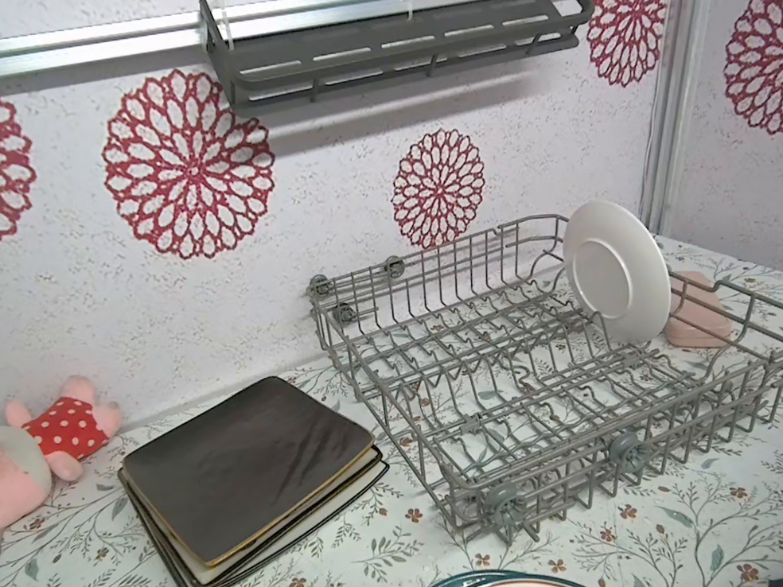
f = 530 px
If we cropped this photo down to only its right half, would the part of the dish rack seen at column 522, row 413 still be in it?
yes

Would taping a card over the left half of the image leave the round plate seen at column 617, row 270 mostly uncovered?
yes

